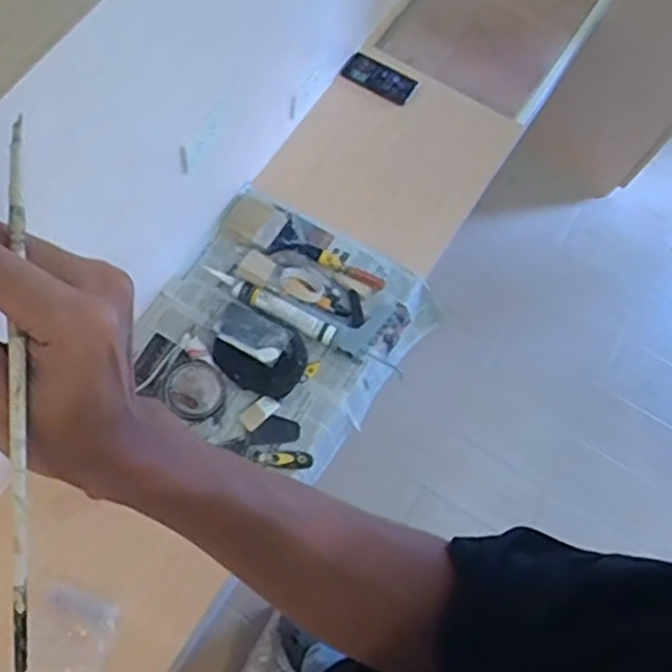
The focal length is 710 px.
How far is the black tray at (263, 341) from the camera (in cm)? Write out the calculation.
Edges: (213, 328), (305, 374)
Actual span across the view: about 19.4 cm
Span in pixels = sqrt((305 - 213)^2 + (374 - 328)^2) = 103 px
Distance from the camera = focal length * actual span / span in pixels = 710 * 19.4 / 103 = 133.7 cm
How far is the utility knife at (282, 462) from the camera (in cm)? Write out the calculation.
Edges: (253, 460), (313, 460)
Actual span across the view: about 11.1 cm
Span in pixels = 313 - 253 = 60 px
Distance from the camera = focal length * actual span / span in pixels = 710 * 11.1 / 60 = 131.3 cm
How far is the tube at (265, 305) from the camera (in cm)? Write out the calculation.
Edges: (203, 269), (335, 338)
Actual span across the view: about 28.9 cm
Span in pixels = sqrt((335 - 203)^2 + (338 - 269)^2) = 149 px
Distance from the camera = focal length * actual span / span in pixels = 710 * 28.9 / 149 = 137.7 cm
